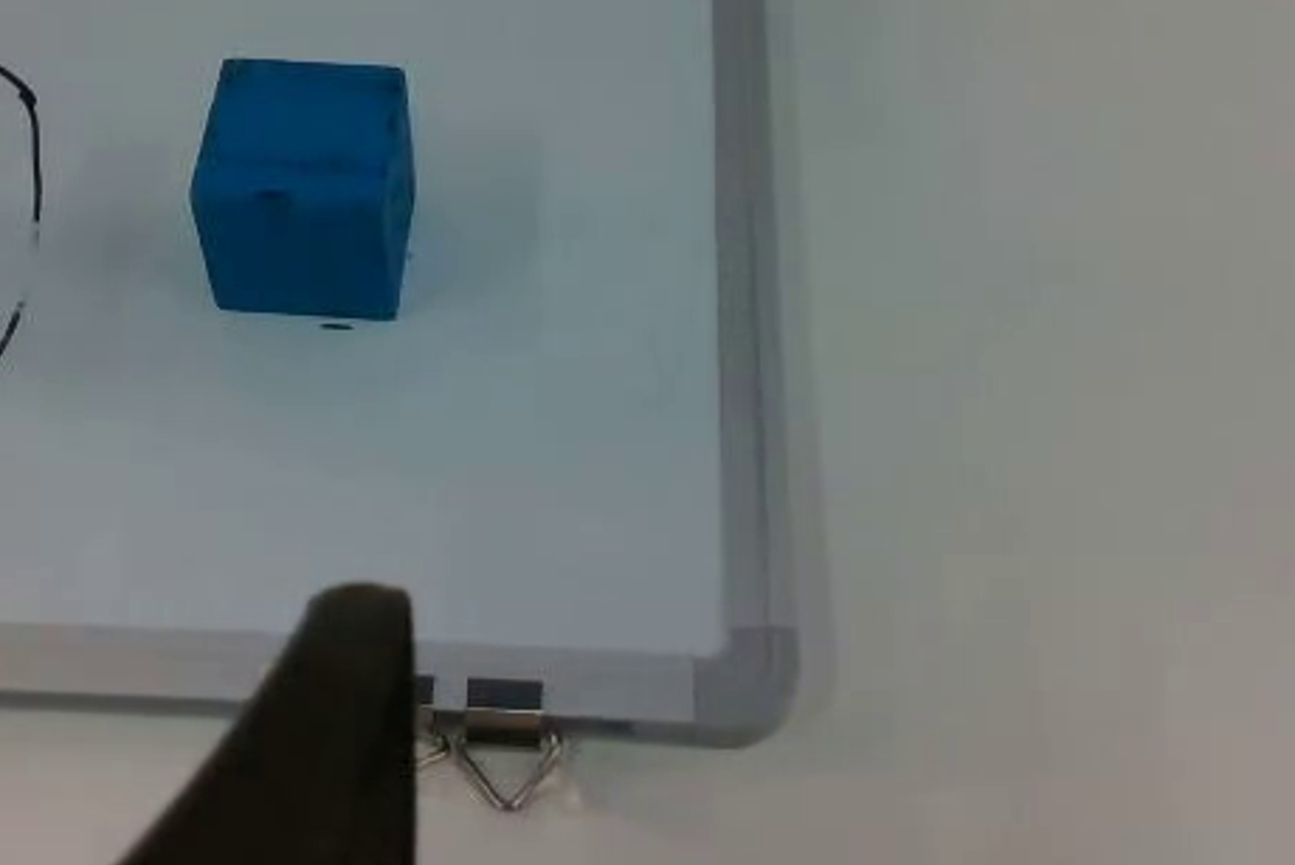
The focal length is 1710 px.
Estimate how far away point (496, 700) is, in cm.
39.0
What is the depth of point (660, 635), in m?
0.401
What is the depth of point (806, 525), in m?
0.423
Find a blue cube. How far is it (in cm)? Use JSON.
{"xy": [305, 167], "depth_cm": 42.8}
